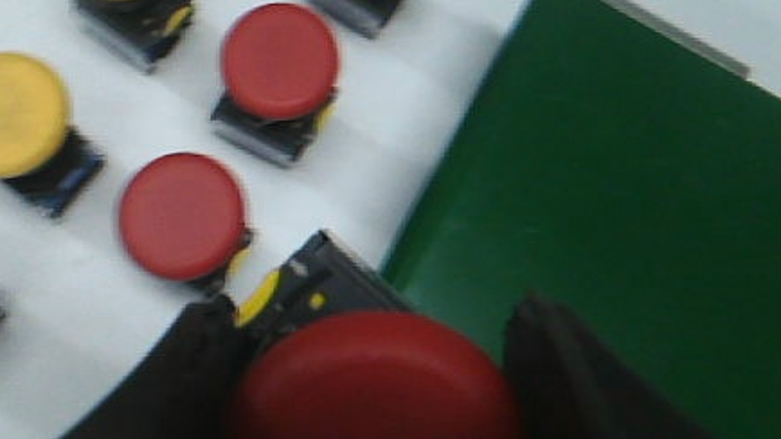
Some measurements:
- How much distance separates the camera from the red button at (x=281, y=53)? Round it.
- Close to 28 cm.
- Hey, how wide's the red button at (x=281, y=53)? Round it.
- About 4 cm across.
